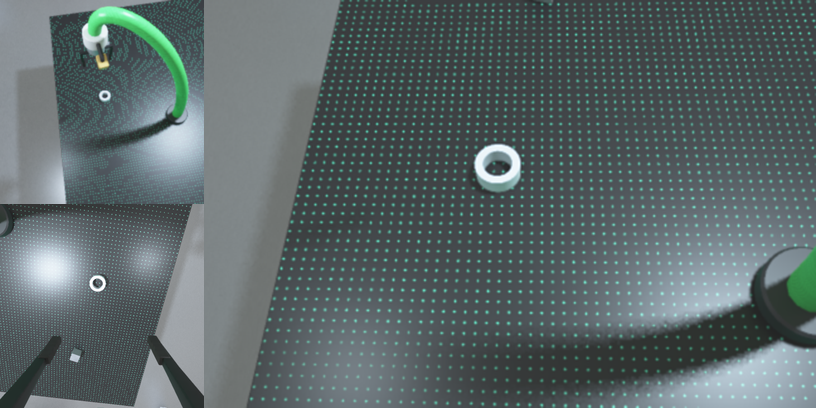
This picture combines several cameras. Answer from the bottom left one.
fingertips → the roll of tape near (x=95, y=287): 29 cm
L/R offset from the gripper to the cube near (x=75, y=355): Left: 10 cm
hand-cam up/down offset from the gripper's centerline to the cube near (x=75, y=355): Down: 25 cm
